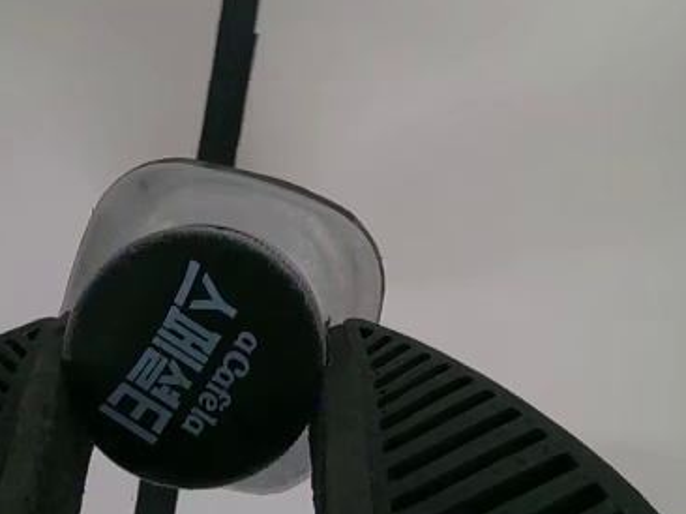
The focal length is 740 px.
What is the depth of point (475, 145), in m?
0.357
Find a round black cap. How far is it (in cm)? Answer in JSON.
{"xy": [192, 347], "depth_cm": 10.7}
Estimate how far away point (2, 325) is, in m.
0.341
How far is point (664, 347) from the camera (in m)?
0.352
